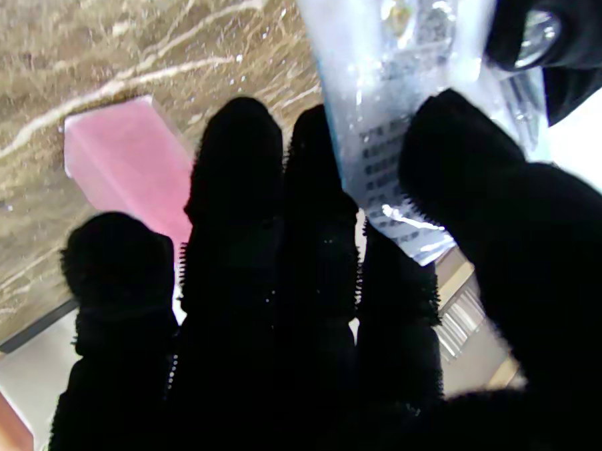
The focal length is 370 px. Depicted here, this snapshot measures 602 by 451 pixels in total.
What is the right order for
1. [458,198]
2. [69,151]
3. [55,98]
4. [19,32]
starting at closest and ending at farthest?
1. [458,198]
2. [19,32]
3. [55,98]
4. [69,151]

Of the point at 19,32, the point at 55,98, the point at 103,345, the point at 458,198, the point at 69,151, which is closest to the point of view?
the point at 458,198

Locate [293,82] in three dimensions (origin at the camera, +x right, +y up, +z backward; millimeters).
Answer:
(-7, 147, -373)

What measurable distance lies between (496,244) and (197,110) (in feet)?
0.902

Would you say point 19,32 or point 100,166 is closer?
point 19,32

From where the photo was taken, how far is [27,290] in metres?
0.386

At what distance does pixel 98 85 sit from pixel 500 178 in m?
0.206

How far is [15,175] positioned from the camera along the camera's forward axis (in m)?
0.214

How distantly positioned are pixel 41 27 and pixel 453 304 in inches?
31.81

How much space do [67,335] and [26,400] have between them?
103 mm

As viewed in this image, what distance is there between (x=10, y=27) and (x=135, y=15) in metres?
0.053

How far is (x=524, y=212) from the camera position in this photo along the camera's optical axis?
2.38 inches

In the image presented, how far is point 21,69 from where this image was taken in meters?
0.157

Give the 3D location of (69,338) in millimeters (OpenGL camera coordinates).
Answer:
(-373, -182, -589)

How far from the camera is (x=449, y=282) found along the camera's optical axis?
796mm

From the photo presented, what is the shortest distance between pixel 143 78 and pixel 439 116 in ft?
0.636

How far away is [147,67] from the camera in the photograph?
210 mm

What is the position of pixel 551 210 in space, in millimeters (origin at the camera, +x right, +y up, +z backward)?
(40, 2, -58)

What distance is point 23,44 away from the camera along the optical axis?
0.482 ft

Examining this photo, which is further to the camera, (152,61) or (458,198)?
(152,61)

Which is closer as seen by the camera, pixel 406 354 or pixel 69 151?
pixel 406 354

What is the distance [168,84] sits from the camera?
0.778 ft

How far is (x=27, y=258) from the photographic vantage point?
319mm
